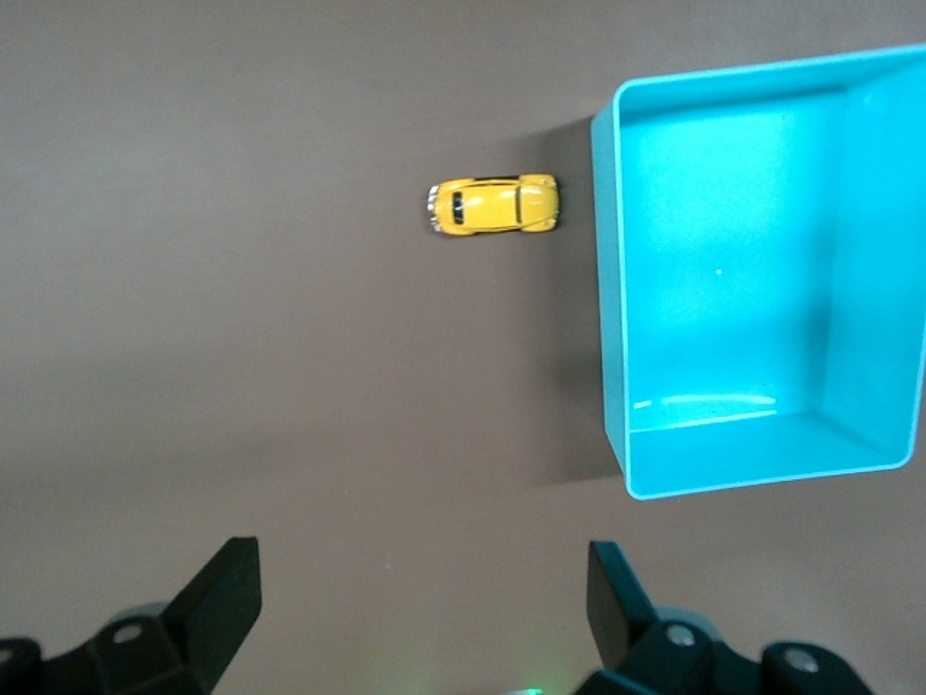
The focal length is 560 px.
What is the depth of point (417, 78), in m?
0.460
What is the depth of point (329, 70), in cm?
45.5
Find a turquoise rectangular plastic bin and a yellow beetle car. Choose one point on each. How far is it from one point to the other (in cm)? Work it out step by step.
Turquoise rectangular plastic bin: pixel (760, 191), depth ≈ 49.4 cm
Yellow beetle car: pixel (465, 206), depth ≈ 45.7 cm
Offset in the image plane ≈ 26.3 cm
Depth offset = 49.4 − 45.7 = 3.7 cm
Distance = √(offset in the image plane² + depth offset²) = √(26.3² + 3.7²) = 26.6 cm
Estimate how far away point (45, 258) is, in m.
0.488
